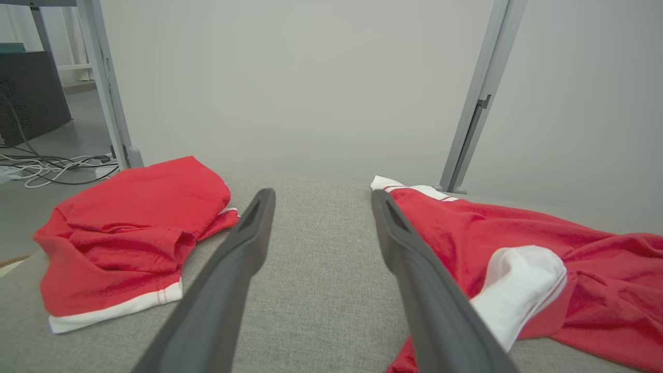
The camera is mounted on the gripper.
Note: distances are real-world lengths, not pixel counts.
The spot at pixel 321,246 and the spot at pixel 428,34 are 542 mm apart.
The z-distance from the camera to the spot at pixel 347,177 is 742 mm.
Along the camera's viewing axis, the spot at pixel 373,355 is 183 mm out.
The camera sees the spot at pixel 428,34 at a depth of 566 mm.
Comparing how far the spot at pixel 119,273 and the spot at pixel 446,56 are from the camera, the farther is the spot at pixel 446,56.
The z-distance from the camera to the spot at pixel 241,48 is 624 mm.
